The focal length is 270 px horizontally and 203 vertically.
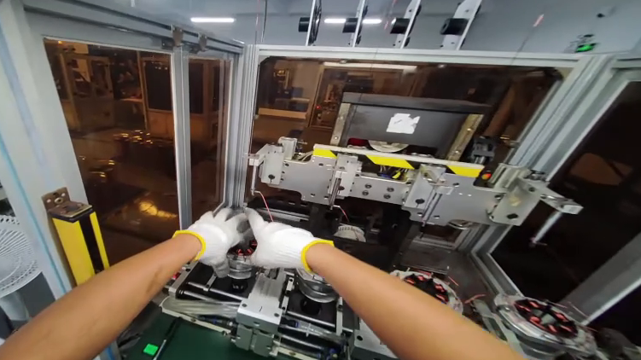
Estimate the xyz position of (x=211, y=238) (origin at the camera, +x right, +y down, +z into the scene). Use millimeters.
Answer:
(-167, 121, 399)

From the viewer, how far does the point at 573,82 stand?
0.877 m

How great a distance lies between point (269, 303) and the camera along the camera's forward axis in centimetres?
41.2

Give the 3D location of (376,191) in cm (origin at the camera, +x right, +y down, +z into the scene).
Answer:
(11.4, 3.0, 65.2)

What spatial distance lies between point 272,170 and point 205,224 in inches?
9.36

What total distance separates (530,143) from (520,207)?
0.510 meters

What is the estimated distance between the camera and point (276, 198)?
3.395 ft

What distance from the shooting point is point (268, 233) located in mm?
399

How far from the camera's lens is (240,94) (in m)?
0.877

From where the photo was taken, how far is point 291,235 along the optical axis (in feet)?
1.347

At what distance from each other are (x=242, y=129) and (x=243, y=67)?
11.43 inches

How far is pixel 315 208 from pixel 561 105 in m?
0.778

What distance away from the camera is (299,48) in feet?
2.843

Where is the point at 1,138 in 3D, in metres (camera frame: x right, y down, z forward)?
(-0.308, -0.052, 0.186)

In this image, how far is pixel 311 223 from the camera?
0.755 metres

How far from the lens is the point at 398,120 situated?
1.945 ft
